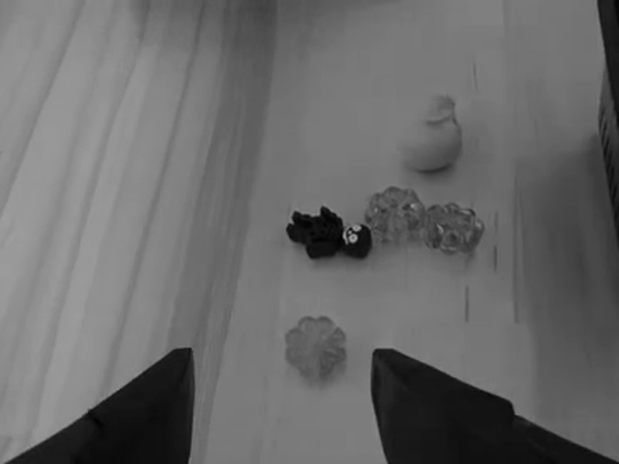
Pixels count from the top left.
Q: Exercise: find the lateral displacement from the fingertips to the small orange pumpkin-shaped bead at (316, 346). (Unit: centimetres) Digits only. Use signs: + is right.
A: +1.4
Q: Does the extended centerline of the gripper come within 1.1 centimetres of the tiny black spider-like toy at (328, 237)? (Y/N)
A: N
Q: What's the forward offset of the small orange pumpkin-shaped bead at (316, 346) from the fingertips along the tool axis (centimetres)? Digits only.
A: 7.1
